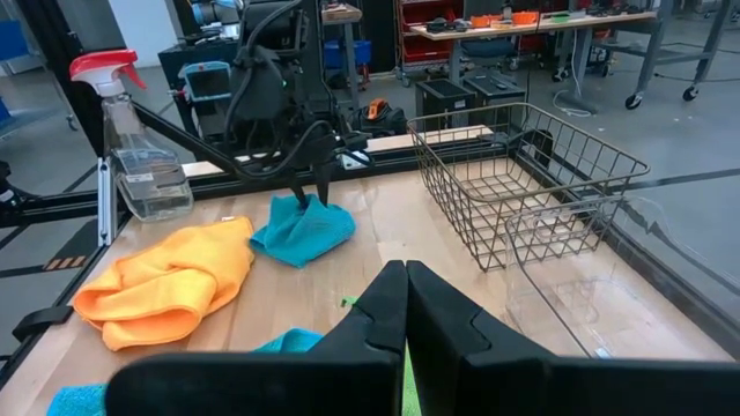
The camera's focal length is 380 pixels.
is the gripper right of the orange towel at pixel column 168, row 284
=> yes
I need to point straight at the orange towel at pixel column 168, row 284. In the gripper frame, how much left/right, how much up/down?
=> left: 25.0 centimeters, down: 17.9 centimeters
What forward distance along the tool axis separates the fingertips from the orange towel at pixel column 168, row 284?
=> 28.1 centimeters
